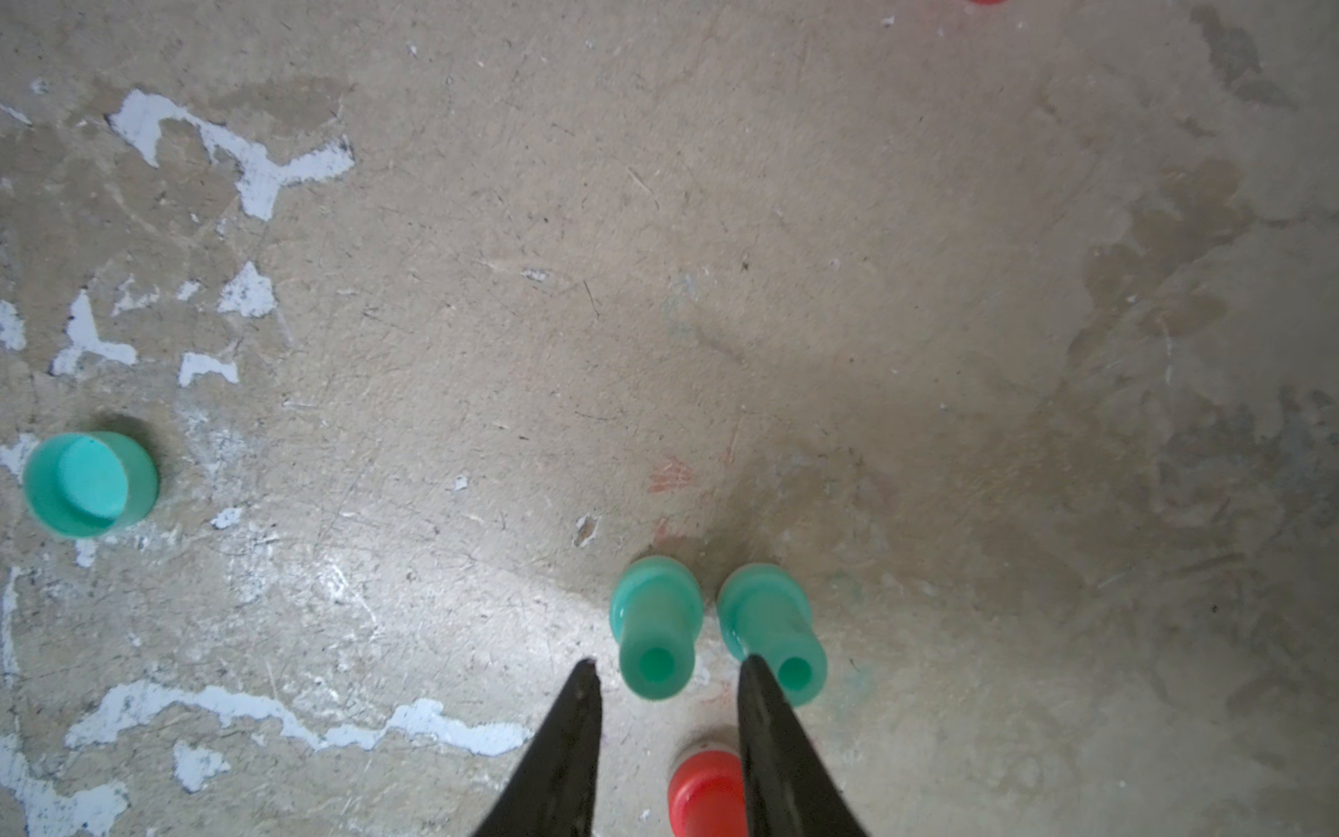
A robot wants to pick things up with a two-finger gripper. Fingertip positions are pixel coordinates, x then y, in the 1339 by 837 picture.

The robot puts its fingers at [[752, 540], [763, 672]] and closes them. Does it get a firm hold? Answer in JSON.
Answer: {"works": true}

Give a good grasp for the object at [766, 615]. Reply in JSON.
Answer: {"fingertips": [[759, 679], [763, 530]]}

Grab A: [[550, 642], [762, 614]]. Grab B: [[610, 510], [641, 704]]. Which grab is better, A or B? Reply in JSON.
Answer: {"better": "B", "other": "blocked"}

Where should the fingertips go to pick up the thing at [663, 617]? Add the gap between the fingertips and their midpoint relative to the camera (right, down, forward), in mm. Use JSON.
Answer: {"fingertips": [[640, 730], [676, 472]], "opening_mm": 70, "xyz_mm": [-2, 49, 133]}

